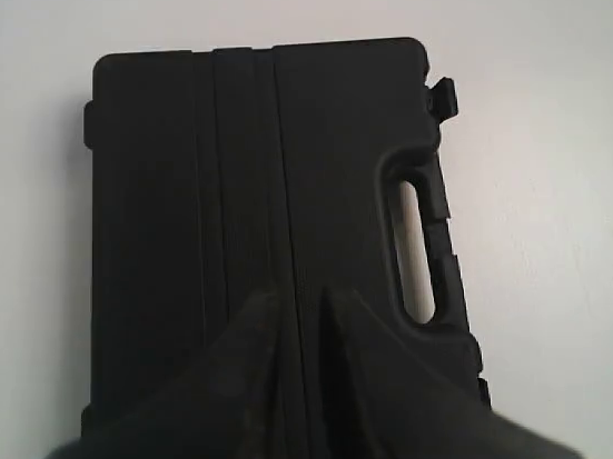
pixel (612, 185) camera range ... 39 cm
pixel (534, 215) camera range ... 38 cm
pixel (500, 230) camera range ... 38 cm
pixel (303, 101) camera range ... 33 cm
pixel (352, 115) camera range ... 33 cm
